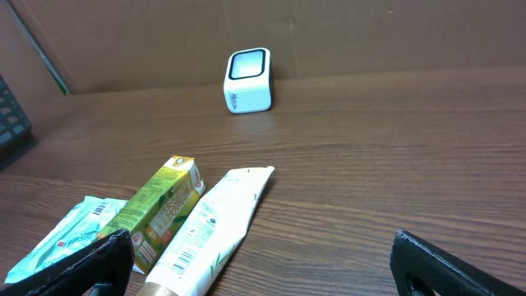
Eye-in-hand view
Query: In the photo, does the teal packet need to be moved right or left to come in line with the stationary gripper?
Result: right
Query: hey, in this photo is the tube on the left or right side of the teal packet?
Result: right
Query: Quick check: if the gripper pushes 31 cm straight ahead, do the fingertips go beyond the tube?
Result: yes
